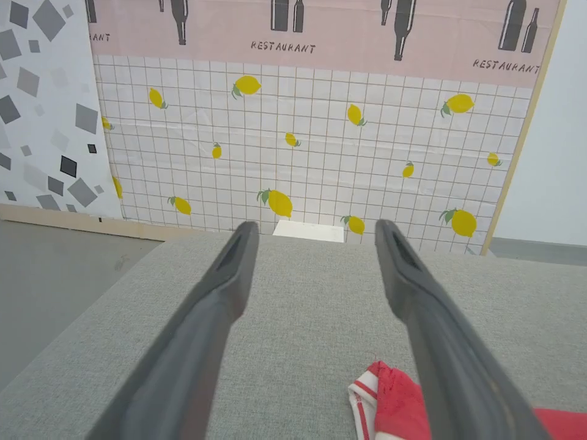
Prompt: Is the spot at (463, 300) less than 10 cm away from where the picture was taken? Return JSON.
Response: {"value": false}

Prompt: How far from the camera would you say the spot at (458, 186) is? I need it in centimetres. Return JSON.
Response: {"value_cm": 87.7}

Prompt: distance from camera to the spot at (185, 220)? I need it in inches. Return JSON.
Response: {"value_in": 42.3}

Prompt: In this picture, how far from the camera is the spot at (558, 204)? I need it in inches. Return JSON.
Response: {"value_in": 40.2}

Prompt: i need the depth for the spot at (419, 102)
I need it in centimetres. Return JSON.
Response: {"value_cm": 79.6}

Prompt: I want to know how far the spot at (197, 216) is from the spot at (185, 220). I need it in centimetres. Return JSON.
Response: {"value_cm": 5.0}

